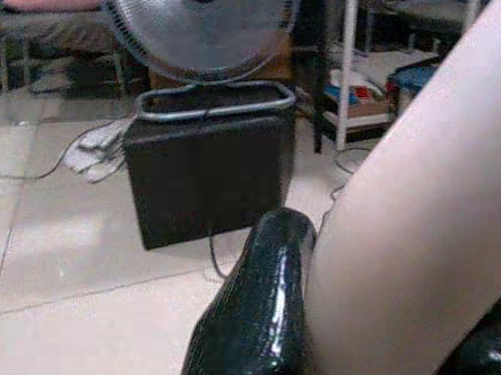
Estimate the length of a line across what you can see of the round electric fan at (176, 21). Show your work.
Physical size ~ 38.9 cm
Edges: (111, 21), (294, 21)
Size in pixels = 294 - 111 = 183 px
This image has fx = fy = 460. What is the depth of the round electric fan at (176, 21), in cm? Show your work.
Depth = focal length * physical size / size in pixels = 460 * 38.9 / 183 = 97.8 cm
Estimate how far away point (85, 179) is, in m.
1.327
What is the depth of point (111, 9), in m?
0.948
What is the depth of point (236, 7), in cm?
99.3
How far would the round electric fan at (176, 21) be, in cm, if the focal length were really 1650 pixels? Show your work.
Depth = focal length * physical size / size in pixels = 1650 * 38.9 / 183 = 350.7 cm
